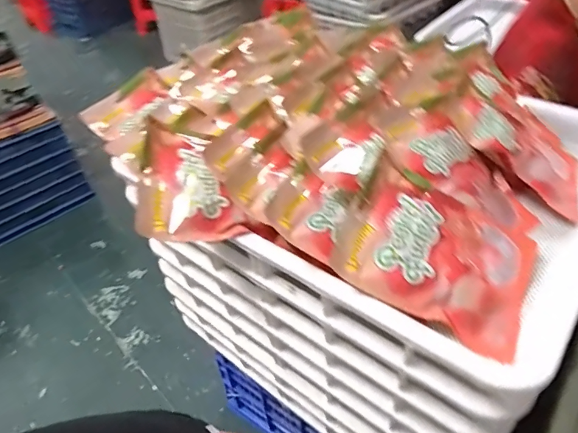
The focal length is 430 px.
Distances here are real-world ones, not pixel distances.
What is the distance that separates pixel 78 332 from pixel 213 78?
118.0 cm

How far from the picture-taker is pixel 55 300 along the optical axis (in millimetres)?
1597

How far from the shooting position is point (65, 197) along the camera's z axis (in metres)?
1.936

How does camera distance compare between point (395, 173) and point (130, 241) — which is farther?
point (130, 241)

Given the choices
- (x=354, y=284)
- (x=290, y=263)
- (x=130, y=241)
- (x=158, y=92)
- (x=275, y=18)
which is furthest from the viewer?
(x=130, y=241)

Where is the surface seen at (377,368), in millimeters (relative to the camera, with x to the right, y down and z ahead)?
(103, 176, 495)

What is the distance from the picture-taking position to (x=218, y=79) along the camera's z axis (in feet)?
2.265

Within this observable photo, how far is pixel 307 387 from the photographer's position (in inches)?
26.53

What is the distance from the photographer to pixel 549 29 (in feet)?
2.424

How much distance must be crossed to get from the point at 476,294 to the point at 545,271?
98 millimetres

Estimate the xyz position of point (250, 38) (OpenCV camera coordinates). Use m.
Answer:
(-0.070, -0.330, 0.790)

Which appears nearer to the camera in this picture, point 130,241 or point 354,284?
point 354,284

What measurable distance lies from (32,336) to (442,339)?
1.537m

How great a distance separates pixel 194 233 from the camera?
1.661 feet

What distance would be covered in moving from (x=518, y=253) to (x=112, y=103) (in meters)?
0.624

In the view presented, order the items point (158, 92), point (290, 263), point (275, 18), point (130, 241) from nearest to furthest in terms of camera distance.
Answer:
1. point (290, 263)
2. point (158, 92)
3. point (275, 18)
4. point (130, 241)

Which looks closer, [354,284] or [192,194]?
[354,284]

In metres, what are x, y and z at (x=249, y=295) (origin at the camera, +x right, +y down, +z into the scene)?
(-0.057, 0.114, 0.616)

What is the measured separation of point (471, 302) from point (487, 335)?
1.44 inches

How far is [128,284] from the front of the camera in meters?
1.628

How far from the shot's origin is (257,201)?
1.556 feet

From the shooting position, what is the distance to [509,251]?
0.484 metres

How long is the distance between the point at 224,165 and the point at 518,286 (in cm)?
36.8
